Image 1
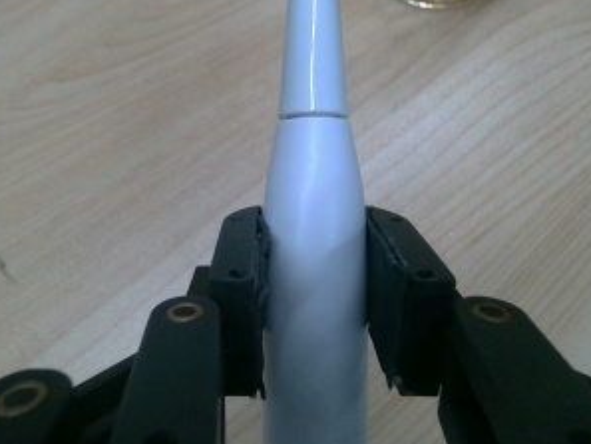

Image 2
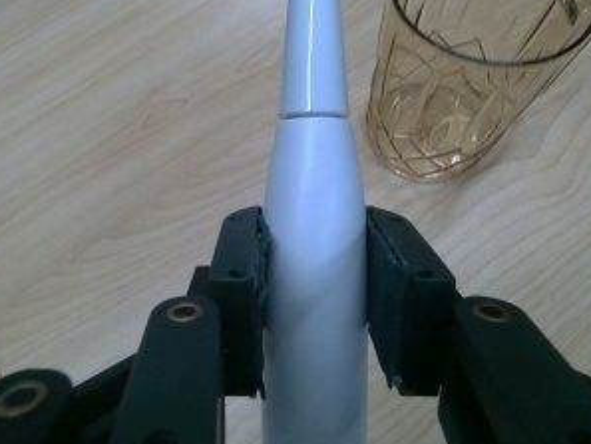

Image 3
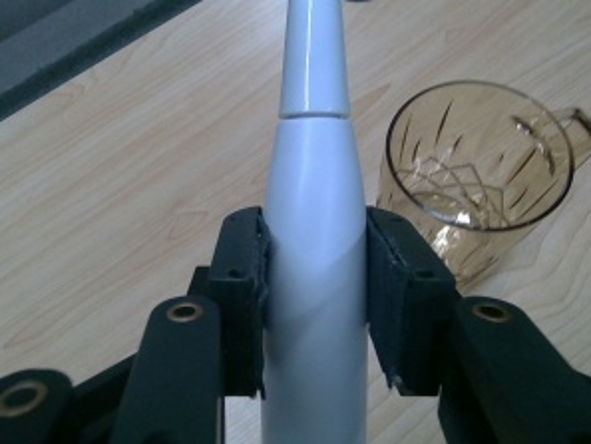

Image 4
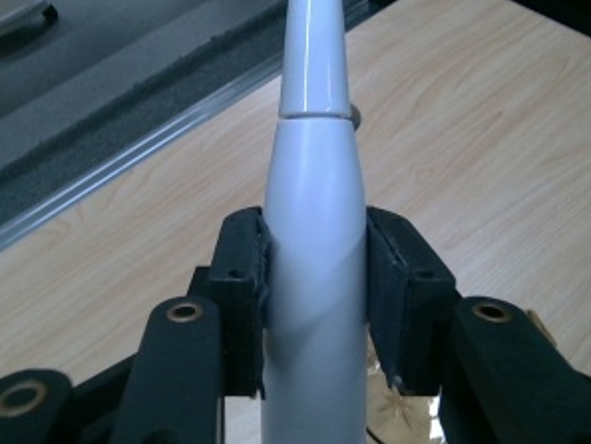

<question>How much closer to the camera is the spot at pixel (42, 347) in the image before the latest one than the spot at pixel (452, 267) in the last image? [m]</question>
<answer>0.060 m</answer>
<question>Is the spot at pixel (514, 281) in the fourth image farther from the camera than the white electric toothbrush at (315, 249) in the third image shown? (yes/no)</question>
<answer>yes</answer>
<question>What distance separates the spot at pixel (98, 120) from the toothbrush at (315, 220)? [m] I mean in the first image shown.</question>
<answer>about 0.148 m</answer>
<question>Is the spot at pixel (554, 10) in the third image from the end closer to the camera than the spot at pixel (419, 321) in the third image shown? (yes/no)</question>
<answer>no</answer>
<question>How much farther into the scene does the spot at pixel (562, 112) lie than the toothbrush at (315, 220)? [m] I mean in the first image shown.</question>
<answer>about 0.103 m</answer>
